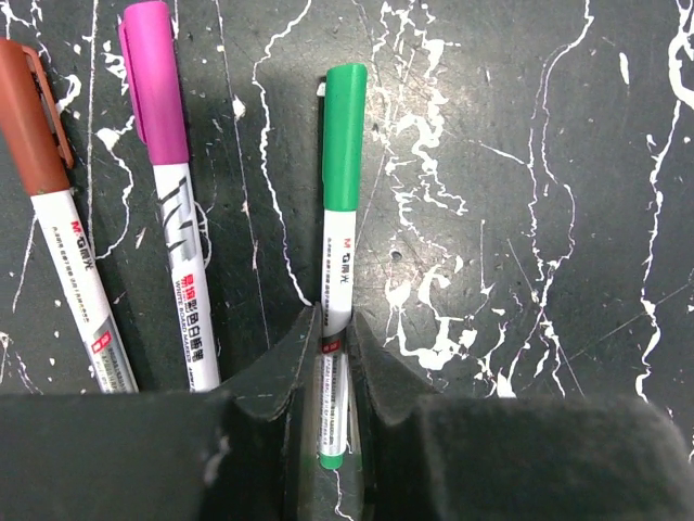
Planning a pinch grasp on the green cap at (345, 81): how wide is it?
around 1.1 cm
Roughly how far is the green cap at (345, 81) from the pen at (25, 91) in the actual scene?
around 8.6 cm
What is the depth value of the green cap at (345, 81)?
around 11.8 cm
